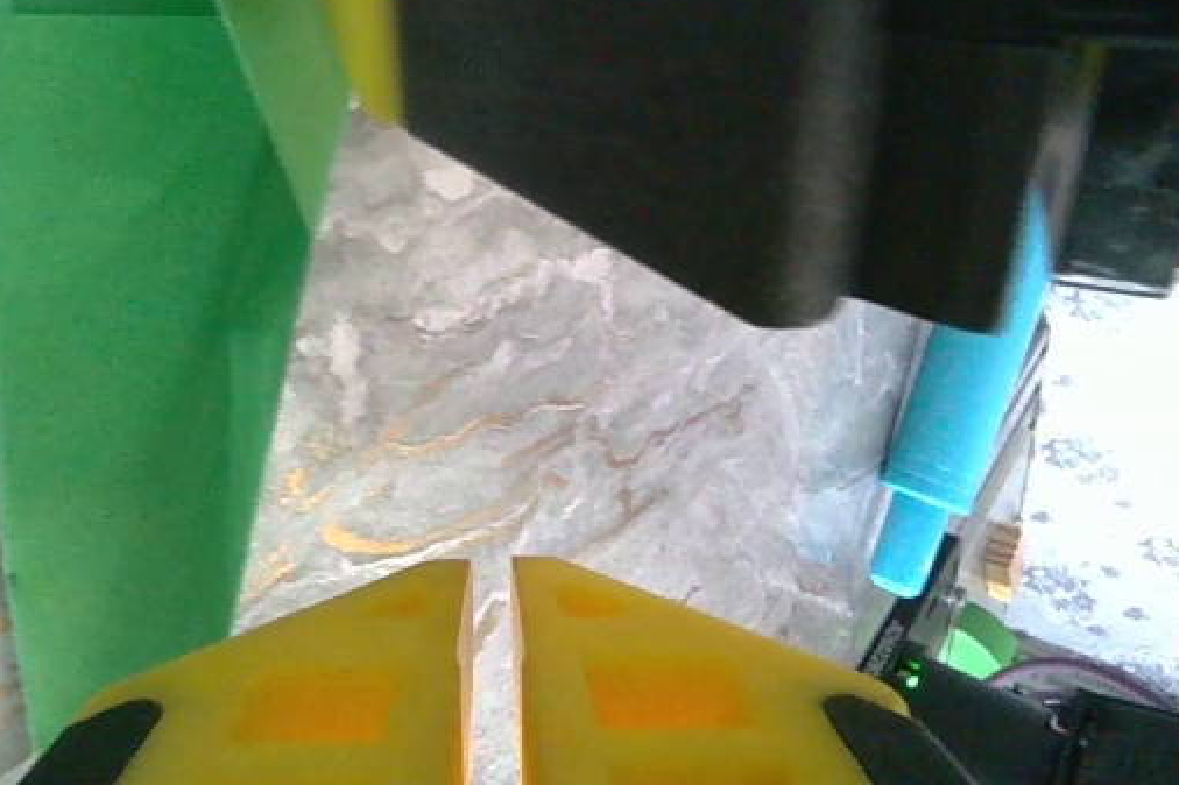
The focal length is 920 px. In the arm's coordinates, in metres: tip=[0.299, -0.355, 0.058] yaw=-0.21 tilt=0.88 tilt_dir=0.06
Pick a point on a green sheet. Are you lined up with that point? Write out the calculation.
Green sheet: pixel (150, 82)
Going straight down, the gripper lands at: (251, 487)
Offset right in the image ≈ -0.011 m
Offset up in the image ≈ 0.052 m
Image right, in the arm's axes = (cos(yaw), sin(yaw)) = (cos(-0.21), sin(-0.21)) = (0.978, -0.208)
Image up, in the arm's axes = (-sin(yaw), cos(yaw)) = (0.208, 0.978)
Move = offset right × image right + offset up × image up = -0.011 × (0.978, -0.208) + 0.052 × (0.208, 0.978) = (0.000, 0.053) m
Target = tip + move = (0.299, -0.355) + (0.000, 0.053) = (0.299, -0.302) m
Length of the move = √(0.000² + 0.053²) = 0.053 m
Lined up (within 0.02 m)? 0.053 ≥ 0.02, so no
